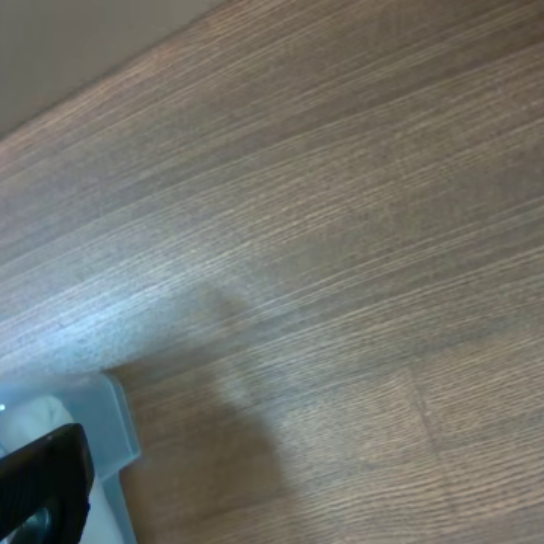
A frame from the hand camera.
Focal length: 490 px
**Question:** What distance lies between the container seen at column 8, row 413 and the tips of the gripper? Give it in millimetres. Tell me briefly.
**Answer:** I estimate 239 mm.

